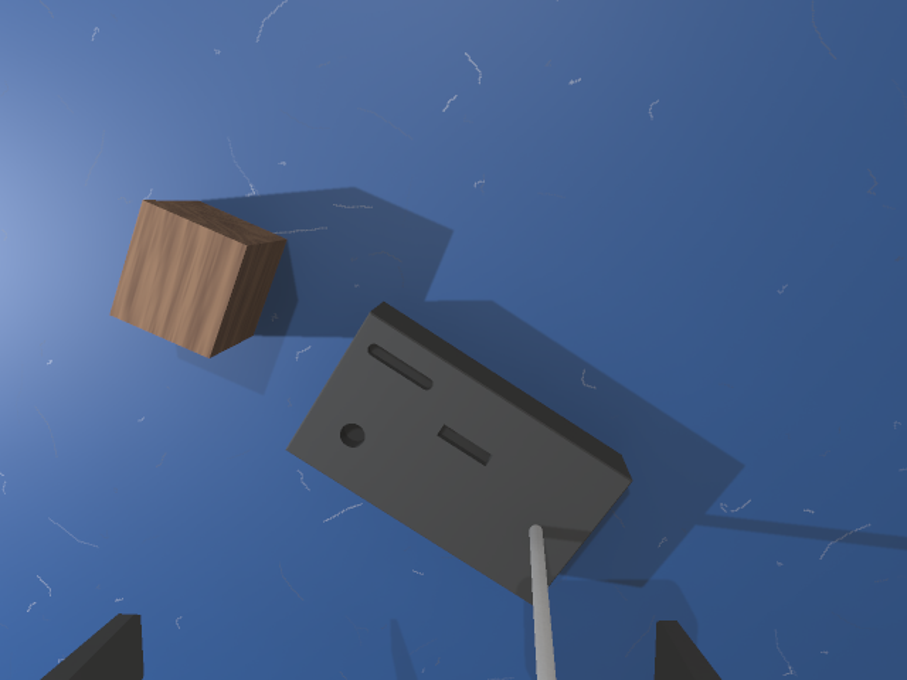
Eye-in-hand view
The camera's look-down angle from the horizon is 76 degrees.
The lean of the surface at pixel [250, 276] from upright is 0 degrees.
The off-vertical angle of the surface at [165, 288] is 90 degrees.
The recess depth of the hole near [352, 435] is 0.2 inches.
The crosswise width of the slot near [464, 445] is 0.2 inches.
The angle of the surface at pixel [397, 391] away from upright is 90 degrees.
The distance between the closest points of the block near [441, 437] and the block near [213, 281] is 1.3 inches.
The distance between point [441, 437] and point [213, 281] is 3.3 inches.
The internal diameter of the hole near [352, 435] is 0.3 inches.
